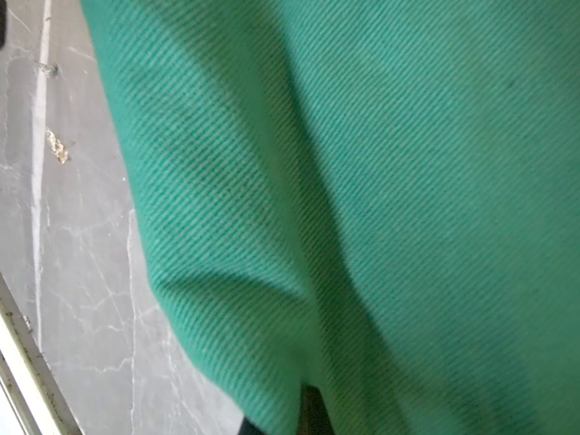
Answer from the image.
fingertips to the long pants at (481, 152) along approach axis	3 centimetres.
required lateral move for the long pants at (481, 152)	Right.
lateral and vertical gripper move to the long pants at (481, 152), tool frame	5 centimetres right, then 6 centimetres up.
